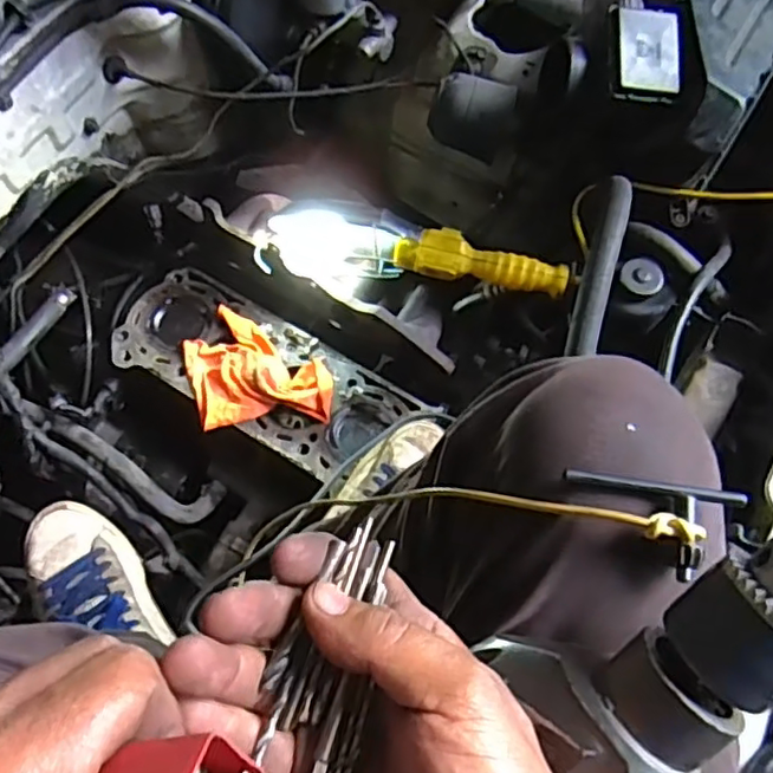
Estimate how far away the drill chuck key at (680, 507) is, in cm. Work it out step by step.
Edge pixels: (562, 476), (747, 501)
Physical size: about 7.8 cm
Size in the image = sqrt((747 - 562)^2 + (501 - 476)^2) = 187 px
Focal length: about 720 px
Depth = focal length * physical size / size in the image = 720 * 7.8 / 187 = 30.0 cm
